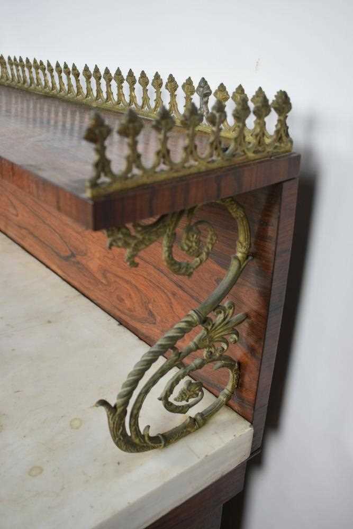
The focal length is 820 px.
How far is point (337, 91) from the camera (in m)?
0.662
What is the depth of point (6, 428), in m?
0.749
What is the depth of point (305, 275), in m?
0.744
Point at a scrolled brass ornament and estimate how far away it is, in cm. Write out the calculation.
Position in the image: (204, 341)
Edge pixels: (155, 447), (219, 201)
Size in the image = sqrt((219 - 155)^2 + (447 - 201)^2) = 254 px
Actual size: about 21.3 cm
Distance = focal length * actual size / size in the image = 820 * 21.3 / 254 = 68.8 cm
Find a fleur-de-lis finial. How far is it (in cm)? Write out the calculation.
Position in the image: (99, 141)
Edge pixels: (96, 111), (96, 184)
Size in the image = 184 - 111 = 73 px
Actual size: about 4.7 cm
Distance = focal length * actual size / size in the image = 820 * 4.7 / 73 = 52.8 cm
